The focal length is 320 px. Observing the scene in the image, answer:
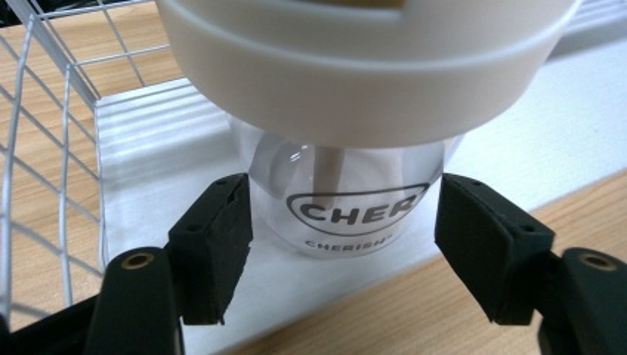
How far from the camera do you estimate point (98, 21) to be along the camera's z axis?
249 mm

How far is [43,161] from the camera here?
177 millimetres

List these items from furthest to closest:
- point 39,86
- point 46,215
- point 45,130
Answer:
point 39,86
point 46,215
point 45,130

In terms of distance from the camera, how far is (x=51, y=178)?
17.1 centimetres

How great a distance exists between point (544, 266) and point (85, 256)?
176mm

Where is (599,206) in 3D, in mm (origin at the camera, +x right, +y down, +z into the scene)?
(151, 15, 168)

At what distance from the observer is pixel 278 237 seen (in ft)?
0.443

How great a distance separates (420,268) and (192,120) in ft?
0.453

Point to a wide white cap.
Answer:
[363, 67]

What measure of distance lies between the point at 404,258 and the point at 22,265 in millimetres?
171

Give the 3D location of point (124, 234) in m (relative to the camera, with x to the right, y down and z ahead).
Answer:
(-0.082, 0.024, 0.138)

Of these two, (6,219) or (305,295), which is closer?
(6,219)

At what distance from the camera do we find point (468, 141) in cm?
16.9

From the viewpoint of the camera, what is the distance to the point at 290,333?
0.435ft

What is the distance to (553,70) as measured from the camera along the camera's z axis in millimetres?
203

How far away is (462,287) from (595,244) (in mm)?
74

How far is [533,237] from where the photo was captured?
0.065 m

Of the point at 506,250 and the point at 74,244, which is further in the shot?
the point at 74,244
